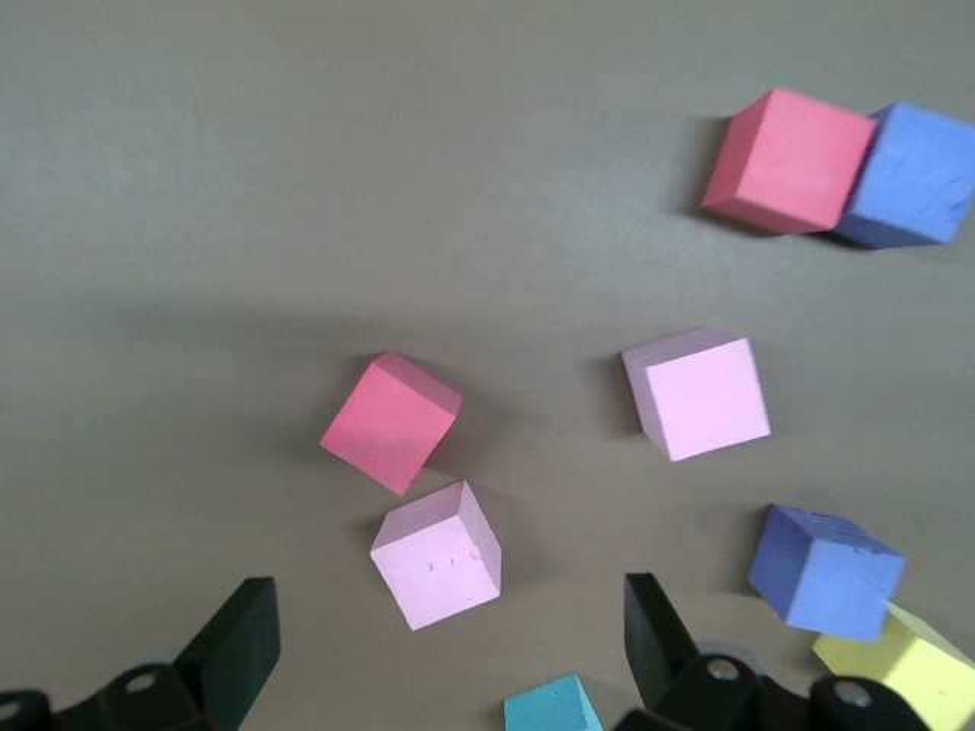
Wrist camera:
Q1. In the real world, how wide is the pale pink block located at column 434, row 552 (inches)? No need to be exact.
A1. 3 in

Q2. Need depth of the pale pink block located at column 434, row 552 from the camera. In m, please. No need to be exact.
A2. 0.36 m

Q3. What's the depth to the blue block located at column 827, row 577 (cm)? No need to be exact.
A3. 36 cm

